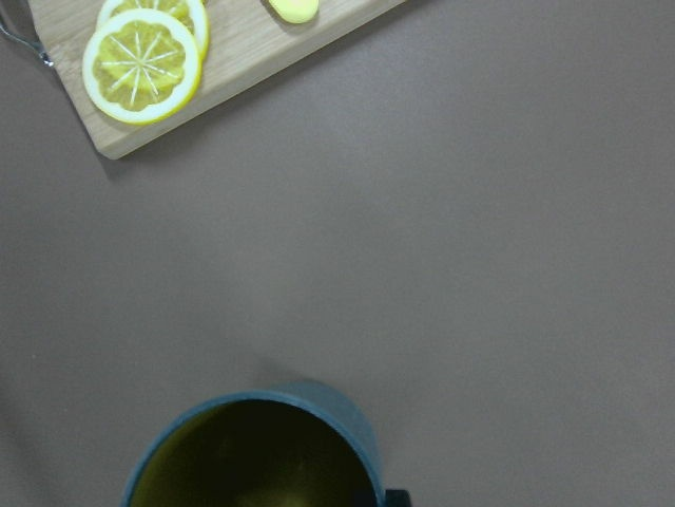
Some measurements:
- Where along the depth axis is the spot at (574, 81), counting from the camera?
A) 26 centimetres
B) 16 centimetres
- A) 26 centimetres
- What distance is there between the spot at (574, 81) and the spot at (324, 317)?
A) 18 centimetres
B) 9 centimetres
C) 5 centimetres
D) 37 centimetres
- A) 18 centimetres
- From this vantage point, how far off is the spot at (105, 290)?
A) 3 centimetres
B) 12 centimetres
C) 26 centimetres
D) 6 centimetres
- C) 26 centimetres
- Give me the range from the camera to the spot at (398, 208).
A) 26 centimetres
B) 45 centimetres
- A) 26 centimetres
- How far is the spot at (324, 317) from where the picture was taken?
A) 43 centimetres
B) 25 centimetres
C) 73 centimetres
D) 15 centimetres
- B) 25 centimetres
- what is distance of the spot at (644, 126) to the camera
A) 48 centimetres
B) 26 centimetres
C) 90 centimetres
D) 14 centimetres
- B) 26 centimetres
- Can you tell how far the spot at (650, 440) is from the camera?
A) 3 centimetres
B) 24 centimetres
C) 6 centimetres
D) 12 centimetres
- B) 24 centimetres
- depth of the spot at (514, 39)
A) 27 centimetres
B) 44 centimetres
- A) 27 centimetres
